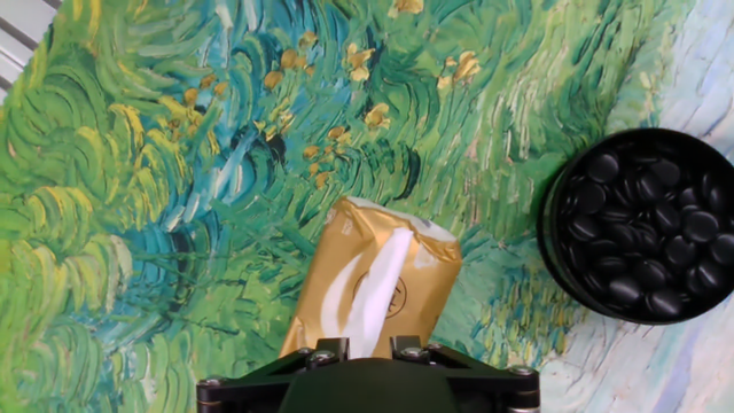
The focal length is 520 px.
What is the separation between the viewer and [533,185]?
0.397 metres

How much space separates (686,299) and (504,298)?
0.118 meters

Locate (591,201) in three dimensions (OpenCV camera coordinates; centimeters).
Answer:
(14.8, -0.8, 35.1)

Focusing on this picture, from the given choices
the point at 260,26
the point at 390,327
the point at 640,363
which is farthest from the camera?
the point at 260,26

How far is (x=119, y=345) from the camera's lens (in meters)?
0.408

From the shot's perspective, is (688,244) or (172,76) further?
(172,76)

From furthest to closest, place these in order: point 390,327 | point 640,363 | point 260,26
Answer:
1. point 260,26
2. point 640,363
3. point 390,327

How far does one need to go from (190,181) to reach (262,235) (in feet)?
0.238

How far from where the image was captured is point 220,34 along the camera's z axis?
1.387ft

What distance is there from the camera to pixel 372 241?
1.125ft

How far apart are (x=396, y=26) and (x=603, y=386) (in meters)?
0.316

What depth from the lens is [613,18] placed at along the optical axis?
0.404 meters

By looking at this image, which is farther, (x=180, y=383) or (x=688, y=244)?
(x=180, y=383)

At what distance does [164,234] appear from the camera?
0.412m

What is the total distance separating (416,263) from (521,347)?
0.116 m

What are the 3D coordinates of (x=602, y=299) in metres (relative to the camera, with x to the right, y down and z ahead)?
(0.154, 0.057, 0.346)

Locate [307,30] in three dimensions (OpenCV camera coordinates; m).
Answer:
(-0.051, -0.148, 0.418)

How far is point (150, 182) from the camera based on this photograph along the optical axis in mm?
416

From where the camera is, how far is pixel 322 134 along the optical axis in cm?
41.1

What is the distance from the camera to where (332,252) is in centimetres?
35.4

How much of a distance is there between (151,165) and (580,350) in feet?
1.184

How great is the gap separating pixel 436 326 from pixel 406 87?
0.613 feet

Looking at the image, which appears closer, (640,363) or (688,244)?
(688,244)
